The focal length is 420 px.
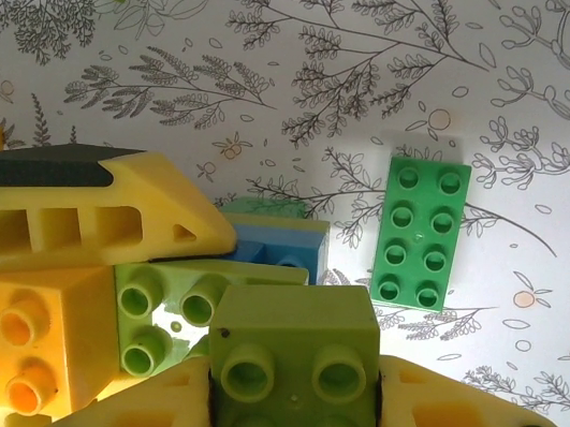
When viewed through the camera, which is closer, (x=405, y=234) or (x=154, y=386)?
(x=154, y=386)

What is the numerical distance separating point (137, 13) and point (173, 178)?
127 mm

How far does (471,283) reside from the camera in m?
0.191

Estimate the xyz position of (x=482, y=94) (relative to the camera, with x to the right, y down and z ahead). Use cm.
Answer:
(8.3, -5.0, 17.5)

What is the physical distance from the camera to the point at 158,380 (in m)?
0.080

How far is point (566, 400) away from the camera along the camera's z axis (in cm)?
19.1

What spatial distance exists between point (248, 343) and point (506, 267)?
153 millimetres

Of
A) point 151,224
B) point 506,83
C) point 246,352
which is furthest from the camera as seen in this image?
point 506,83

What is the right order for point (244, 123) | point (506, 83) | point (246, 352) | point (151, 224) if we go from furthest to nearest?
point (244, 123)
point (506, 83)
point (151, 224)
point (246, 352)

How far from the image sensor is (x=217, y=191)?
0.683ft

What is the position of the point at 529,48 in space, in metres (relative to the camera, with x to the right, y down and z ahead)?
(0.099, -0.067, 0.169)

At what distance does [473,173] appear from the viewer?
0.182 meters

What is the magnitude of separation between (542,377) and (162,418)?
7.56 inches

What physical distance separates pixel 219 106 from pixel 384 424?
6.40 inches

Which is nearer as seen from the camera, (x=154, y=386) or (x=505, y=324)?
(x=154, y=386)

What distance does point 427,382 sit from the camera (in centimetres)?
7.7

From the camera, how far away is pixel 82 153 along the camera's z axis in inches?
4.13

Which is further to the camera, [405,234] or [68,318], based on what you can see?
[405,234]

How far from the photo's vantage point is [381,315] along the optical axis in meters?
0.202

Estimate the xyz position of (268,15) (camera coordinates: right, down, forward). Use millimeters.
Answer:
(-7, -88, 188)

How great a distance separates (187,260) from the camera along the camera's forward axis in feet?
0.355

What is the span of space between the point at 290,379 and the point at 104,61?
7.55 inches

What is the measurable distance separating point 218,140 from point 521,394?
0.620ft
